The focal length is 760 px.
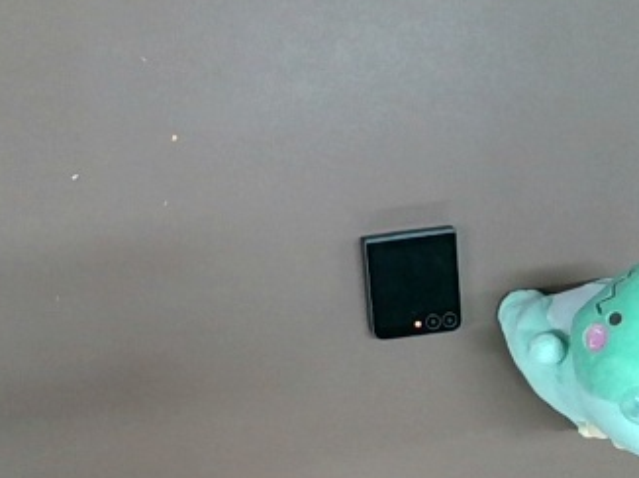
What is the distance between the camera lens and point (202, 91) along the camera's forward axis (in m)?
0.58

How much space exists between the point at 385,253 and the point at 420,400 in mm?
130

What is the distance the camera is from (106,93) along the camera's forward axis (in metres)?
0.57

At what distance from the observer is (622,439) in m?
0.49

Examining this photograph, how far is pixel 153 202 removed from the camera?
58.5cm

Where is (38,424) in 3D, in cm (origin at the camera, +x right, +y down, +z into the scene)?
(-23.3, 15.3, 59.7)

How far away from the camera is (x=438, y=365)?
628 millimetres

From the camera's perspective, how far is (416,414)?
0.63 metres

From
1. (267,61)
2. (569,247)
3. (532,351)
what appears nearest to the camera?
(532,351)

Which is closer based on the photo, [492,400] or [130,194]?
[130,194]

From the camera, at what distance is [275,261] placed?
1.974ft

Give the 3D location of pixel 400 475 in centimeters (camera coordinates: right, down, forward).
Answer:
(6.9, 20.0, 63.7)

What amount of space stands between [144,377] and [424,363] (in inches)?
9.03

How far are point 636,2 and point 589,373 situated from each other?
290mm

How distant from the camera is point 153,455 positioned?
2.006ft

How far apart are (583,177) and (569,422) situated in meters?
0.20

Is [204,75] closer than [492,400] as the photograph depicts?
Yes

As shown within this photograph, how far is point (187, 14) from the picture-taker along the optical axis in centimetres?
57.0

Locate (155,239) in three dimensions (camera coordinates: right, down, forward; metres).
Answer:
(-0.129, 0.001, 0.589)

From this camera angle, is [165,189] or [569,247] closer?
[165,189]

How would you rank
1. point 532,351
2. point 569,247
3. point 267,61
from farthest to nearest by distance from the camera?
point 569,247
point 267,61
point 532,351

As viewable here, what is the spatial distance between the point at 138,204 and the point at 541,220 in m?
0.32

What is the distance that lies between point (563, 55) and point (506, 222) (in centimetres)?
13.0
